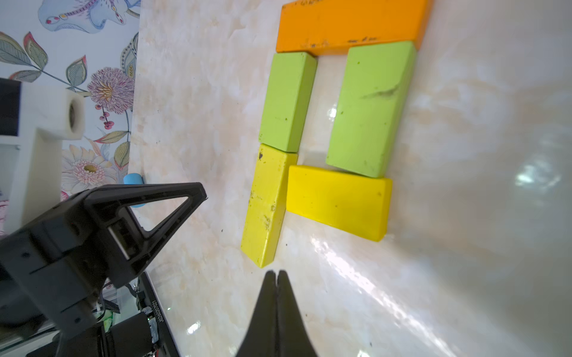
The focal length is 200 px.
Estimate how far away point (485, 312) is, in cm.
8.7
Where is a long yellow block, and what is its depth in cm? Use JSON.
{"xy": [342, 200], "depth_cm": 11.3}
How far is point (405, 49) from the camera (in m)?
0.090
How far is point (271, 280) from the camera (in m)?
0.085
